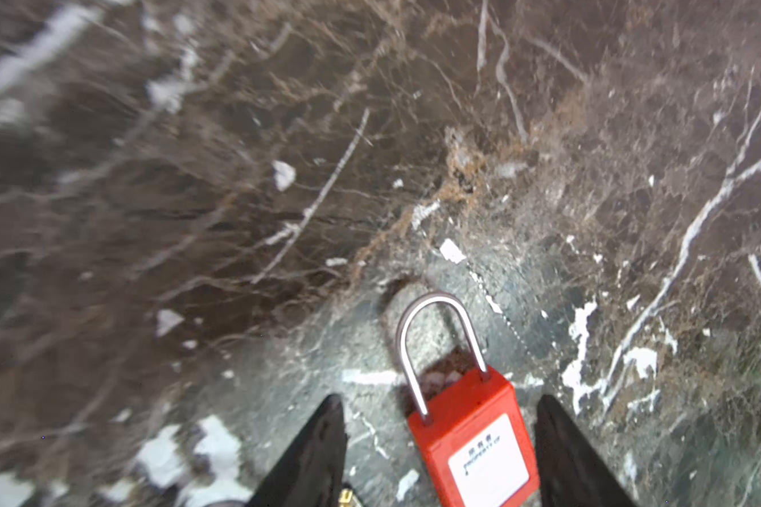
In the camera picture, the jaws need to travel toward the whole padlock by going down.
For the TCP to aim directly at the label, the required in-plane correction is 2cm to the right and 6cm down.
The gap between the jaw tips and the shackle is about 5cm.
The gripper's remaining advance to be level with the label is 2cm.
